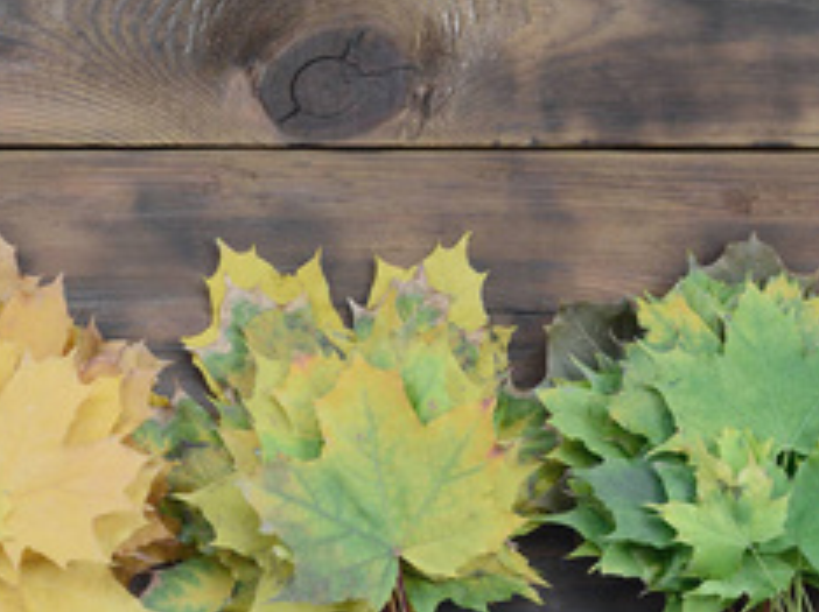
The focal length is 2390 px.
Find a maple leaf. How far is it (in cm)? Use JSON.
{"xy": [386, 491], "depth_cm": 87.4}
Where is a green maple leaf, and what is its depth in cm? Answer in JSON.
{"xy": [782, 379], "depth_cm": 90.0}
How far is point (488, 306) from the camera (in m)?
0.957
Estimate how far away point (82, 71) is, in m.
0.962
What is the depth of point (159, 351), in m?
0.959
